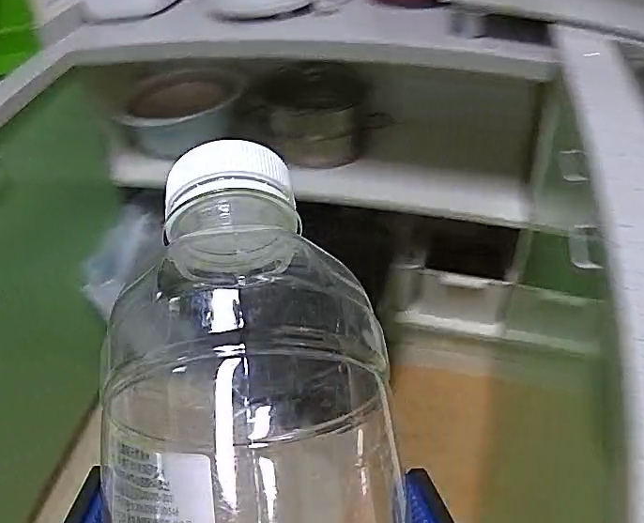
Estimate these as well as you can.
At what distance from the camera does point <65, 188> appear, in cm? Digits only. 109.3
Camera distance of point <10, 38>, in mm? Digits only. 1039
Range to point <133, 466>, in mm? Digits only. 93
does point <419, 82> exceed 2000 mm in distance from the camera no
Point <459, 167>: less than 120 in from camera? yes
